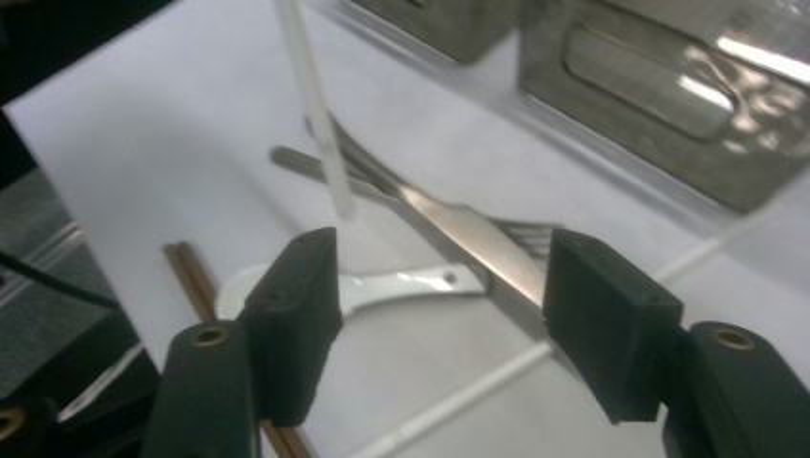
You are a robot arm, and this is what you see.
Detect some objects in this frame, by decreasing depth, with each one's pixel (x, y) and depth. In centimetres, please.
- brown wooden chopstick: [190, 270]; 24.2 cm
- metal fork: [533, 237]; 21.7 cm
- white plastic straw: [703, 250]; 19.9 cm
- metal table knife: [518, 283]; 18.7 cm
- white plastic straw: [405, 434]; 18.4 cm
- metal container: [713, 94]; 17.0 cm

